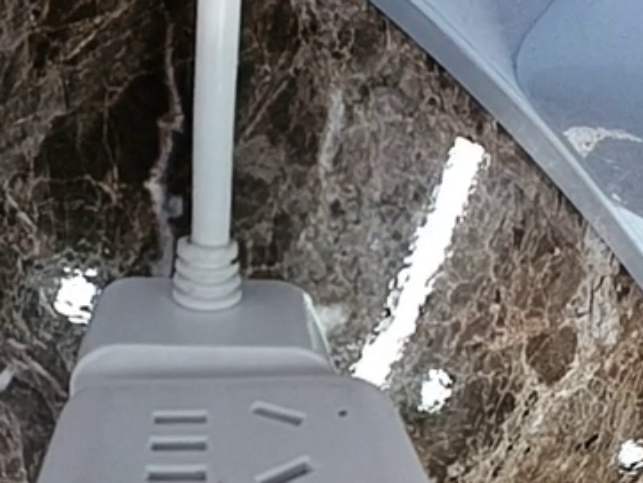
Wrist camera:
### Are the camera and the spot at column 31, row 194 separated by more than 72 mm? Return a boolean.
true

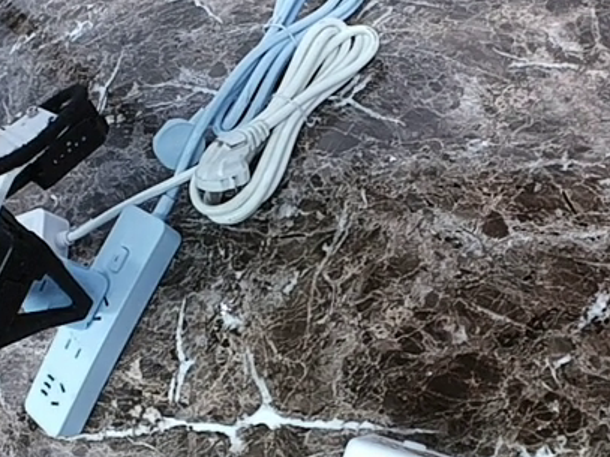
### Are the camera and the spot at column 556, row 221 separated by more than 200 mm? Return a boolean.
true

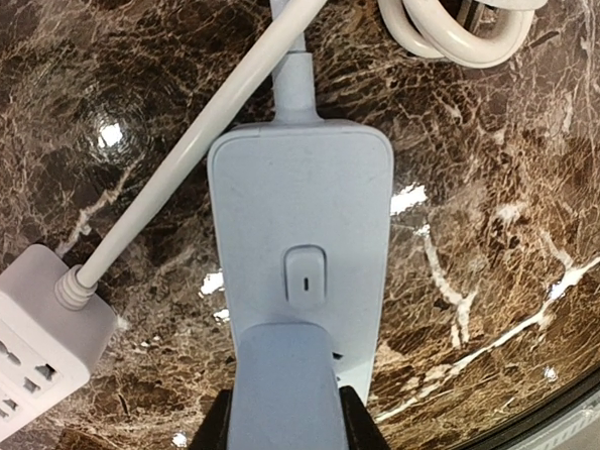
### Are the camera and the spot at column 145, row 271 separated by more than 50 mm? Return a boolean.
true

